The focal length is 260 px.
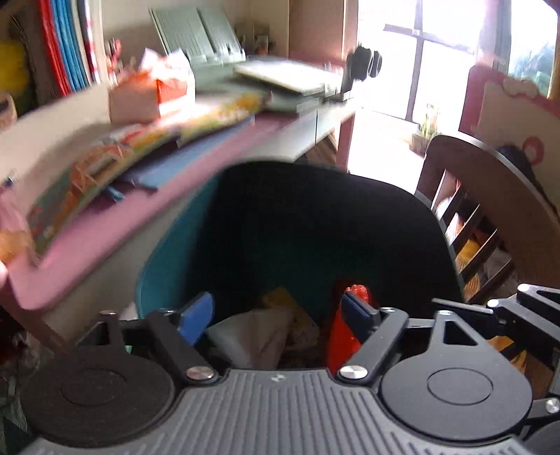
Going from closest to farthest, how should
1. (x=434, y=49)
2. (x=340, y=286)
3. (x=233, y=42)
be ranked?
(x=340, y=286)
(x=233, y=42)
(x=434, y=49)

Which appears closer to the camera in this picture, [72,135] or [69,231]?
[69,231]

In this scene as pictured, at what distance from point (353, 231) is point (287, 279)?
115 mm

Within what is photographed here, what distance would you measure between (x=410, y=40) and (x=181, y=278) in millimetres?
2859

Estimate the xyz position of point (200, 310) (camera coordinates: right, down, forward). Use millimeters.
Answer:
(-37, 37, 118)

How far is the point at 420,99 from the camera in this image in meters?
2.145

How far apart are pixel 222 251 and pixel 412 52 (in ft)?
9.135

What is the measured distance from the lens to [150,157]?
24.7 cm

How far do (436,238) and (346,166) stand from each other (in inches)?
40.65

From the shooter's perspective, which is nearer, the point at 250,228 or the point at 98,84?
the point at 250,228

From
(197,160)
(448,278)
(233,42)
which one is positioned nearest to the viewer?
(448,278)

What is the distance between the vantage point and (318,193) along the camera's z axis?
289 millimetres

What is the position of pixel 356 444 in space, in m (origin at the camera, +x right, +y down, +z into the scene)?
(0.015, 0.041, 0.036)

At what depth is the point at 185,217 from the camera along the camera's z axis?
0.205m

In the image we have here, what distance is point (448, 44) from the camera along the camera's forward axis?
1.610m

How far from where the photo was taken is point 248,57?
77.0 cm

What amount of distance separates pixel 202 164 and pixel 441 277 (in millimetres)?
261

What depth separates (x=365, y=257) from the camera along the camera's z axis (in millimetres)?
315

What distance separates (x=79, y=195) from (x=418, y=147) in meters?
2.675

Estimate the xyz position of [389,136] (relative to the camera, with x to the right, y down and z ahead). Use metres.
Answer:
(1.220, -1.060, 2.532)

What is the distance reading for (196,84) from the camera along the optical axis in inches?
17.59

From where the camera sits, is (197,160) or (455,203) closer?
(197,160)

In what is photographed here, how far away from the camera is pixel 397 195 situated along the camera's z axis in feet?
0.844
